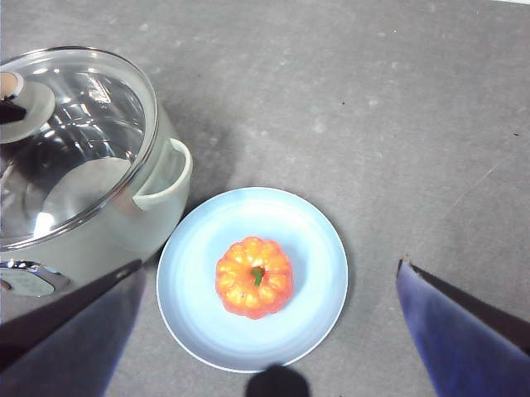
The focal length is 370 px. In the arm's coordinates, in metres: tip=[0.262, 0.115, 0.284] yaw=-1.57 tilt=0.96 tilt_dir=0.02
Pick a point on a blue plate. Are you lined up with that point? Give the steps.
Blue plate: pixel (227, 341)
Where the gripper would land if lowered straight down: (278, 380)
Gap right in the image ~ -0.051 m
Gap up in the image ~ 0.036 m
Image right, in the arm's axes = (cos(yaw), sin(yaw)) = (cos(-1.57), sin(-1.57)) = (0.001, -1.000)
Image up, in the arm's axes = (-sin(yaw), cos(yaw)) = (1.000, 0.001)
Move = gap right * image right + gap up * image up = -0.051 * (0.001, -1.000) + 0.036 * (1.000, 0.001) = (0.036, 0.051) m
Target = tip + move = (0.262, 0.115) + (0.036, 0.051) = (0.298, 0.166) m
Distance to move = sqrt(0.036**2 + 0.051**2) = 0.062 m
Lined up (within 0.02 m)? 0.062 >= 0.02, so no
